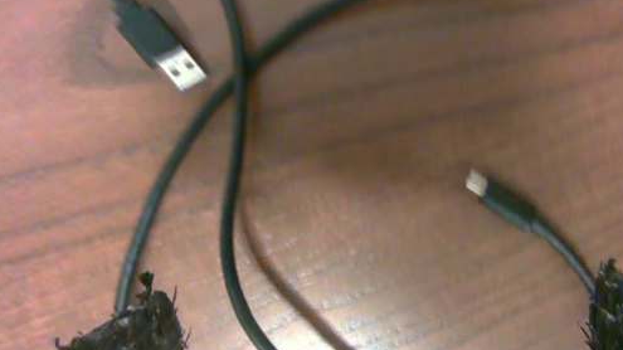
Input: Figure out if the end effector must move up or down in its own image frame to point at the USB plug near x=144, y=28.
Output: up
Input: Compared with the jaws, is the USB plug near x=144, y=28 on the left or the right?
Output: left
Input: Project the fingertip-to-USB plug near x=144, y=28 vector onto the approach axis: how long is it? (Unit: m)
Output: ~0.080m
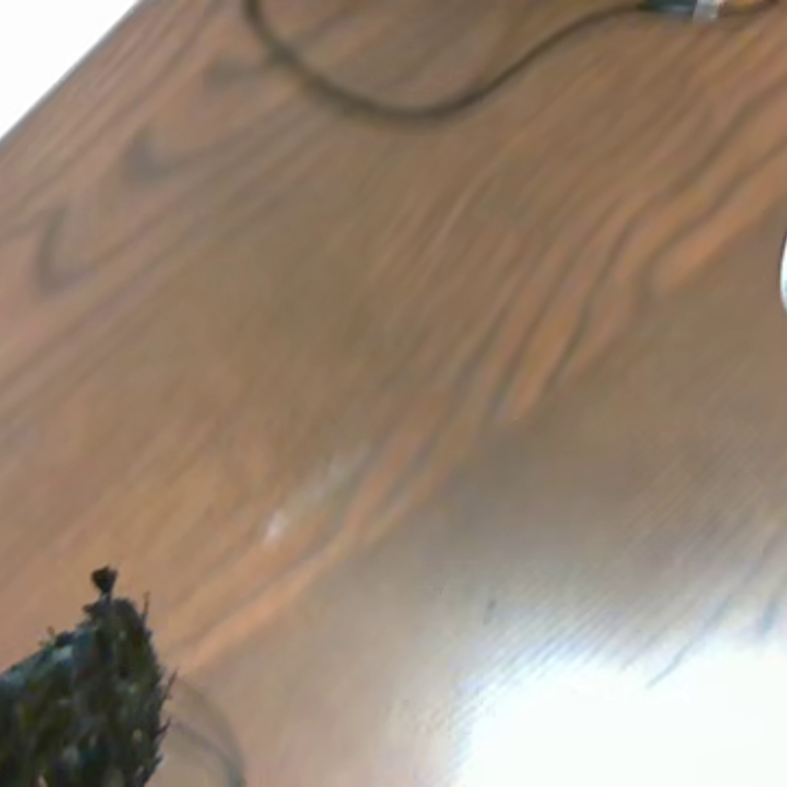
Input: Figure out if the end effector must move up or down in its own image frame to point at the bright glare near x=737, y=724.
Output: down
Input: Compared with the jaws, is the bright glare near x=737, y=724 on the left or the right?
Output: right
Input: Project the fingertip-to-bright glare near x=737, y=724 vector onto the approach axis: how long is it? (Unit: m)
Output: ~0.210m
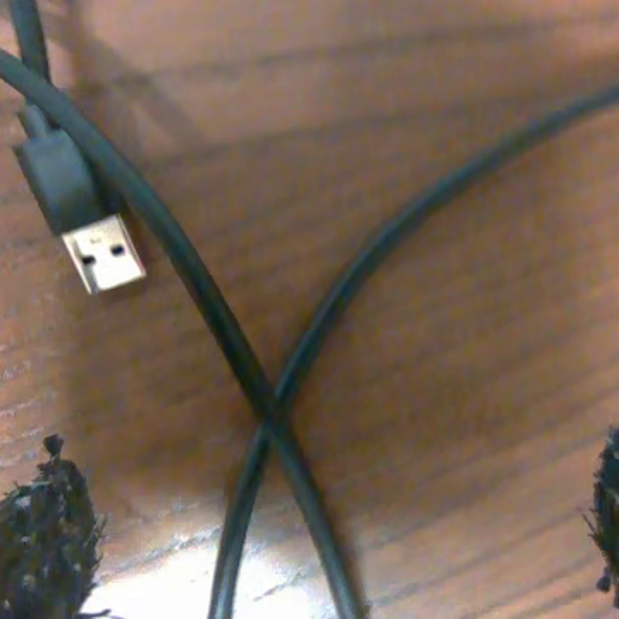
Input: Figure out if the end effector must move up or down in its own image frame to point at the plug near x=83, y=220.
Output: up
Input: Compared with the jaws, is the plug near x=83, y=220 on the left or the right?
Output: left
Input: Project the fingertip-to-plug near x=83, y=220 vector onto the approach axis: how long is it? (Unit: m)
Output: ~0.030m
